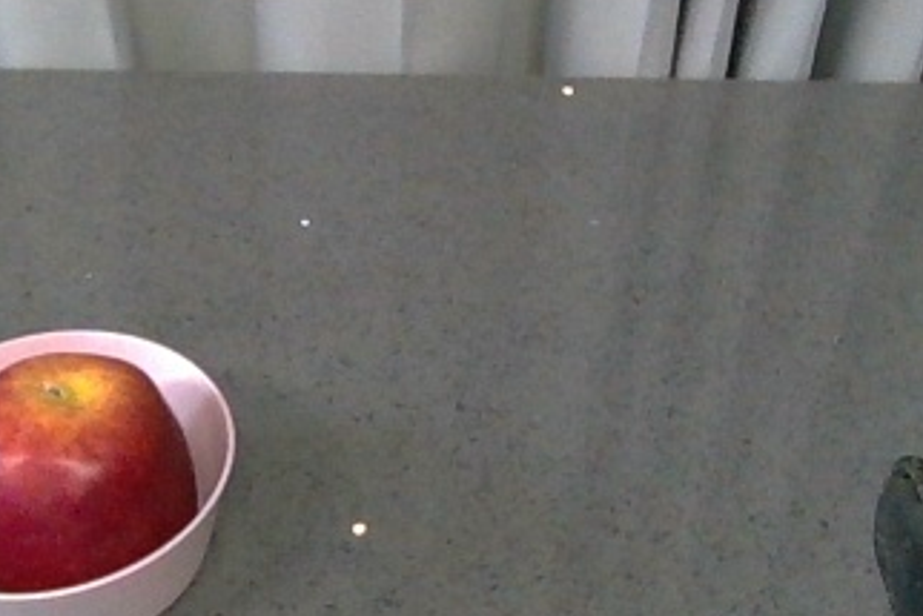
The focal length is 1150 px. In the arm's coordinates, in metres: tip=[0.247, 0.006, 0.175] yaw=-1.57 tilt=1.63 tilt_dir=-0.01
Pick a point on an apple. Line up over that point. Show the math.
Apple: pixel (70, 479)
Spot straight below the gripper: below the picture
Gap right in the picture: about -0.083 m
Gap up in the picture: about 0.191 m
Picture right, in the arm's axes = (cos(yaw), sin(yaw)) = (cos(-1.57), sin(-1.57)) = (0.001, -1.000)
Picture up, in the arm's axes = (-sin(yaw), cos(yaw)) = (1.000, 0.001)
Move = gap right * picture right + gap up * picture up = -0.083 * (0.001, -1.000) + 0.191 * (1.000, 0.001) = (0.191, 0.083) m
Goal = tip + move = (0.247, 0.006) + (0.191, 0.083) = (0.438, 0.089) m
Distance to move = sqrt(0.191^2 + 0.083^2) = 0.208 m
Already lined up (within 0.02 m)? 0.208 >= 0.02, so no
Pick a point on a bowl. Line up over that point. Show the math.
Bowl: pixel (90, 614)
Spot straight below the gripper: below the picture
Gap right in the picture: about -0.081 m
Gap up in the picture: about 0.183 m
Picture right, in the arm's axes = (cos(yaw), sin(yaw)) = (cos(-1.57), sin(-1.57)) = (0.001, -1.000)
Picture up, in the arm's axes = (-sin(yaw), cos(yaw)) = (1.000, 0.001)
Move = gap right * picture right + gap up * picture up = -0.081 * (0.001, -1.000) + 0.183 * (1.000, 0.001) = (0.183, 0.081) m
Goal = tip + move = (0.247, 0.006) + (0.183, 0.081) = (0.430, 0.087) m
Distance to move = sqrt(0.183^2 + 0.081^2) = 0.200 m
Already lined up (within 0.02 m)? 0.200 >= 0.02, so no
